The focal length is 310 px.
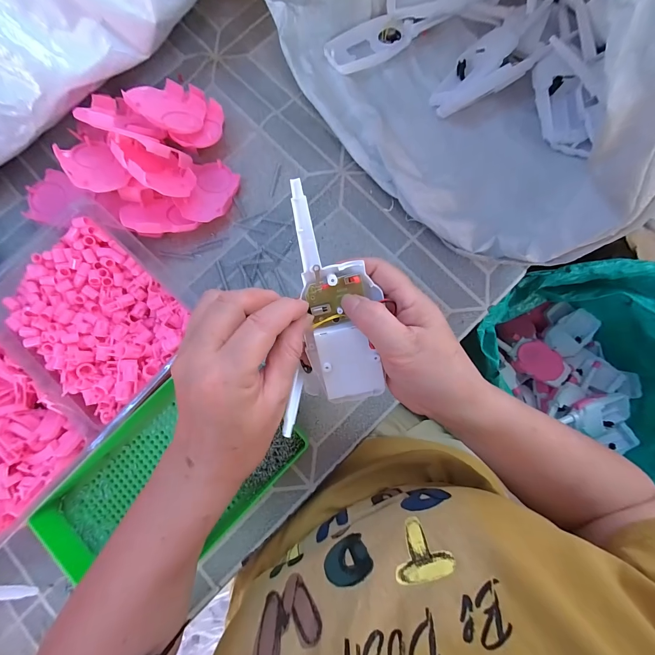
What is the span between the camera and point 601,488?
0.820 ft

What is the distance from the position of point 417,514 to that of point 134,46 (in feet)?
1.77

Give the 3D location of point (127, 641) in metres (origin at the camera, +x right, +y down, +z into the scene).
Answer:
(-0.133, 0.209, 0.207)

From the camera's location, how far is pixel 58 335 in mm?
310

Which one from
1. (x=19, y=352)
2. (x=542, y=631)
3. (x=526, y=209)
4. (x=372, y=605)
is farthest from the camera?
(x=526, y=209)

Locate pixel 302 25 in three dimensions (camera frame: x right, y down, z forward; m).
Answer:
(-0.031, -0.365, 0.375)

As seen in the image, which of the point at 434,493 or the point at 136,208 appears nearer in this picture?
the point at 434,493

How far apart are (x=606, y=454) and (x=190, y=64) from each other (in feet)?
2.07

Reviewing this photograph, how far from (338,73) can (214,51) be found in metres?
0.17

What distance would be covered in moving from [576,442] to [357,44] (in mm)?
503

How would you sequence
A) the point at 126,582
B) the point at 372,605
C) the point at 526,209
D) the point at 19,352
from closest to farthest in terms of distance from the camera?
the point at 372,605
the point at 126,582
the point at 19,352
the point at 526,209

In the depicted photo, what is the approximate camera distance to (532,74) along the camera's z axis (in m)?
0.36

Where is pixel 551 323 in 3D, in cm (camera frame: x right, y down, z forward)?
(46.7, -0.9, 64.7)

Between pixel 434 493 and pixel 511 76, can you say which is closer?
pixel 434 493

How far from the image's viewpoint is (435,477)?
34.1 centimetres

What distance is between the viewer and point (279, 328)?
0.629 feet

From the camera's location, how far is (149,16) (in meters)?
0.32

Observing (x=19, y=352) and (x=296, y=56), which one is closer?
(x=19, y=352)

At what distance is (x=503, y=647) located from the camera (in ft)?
0.50

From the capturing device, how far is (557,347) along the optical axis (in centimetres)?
61.4

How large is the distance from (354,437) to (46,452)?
30.3 cm

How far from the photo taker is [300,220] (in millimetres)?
208

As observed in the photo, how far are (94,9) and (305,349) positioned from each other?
0.40 meters
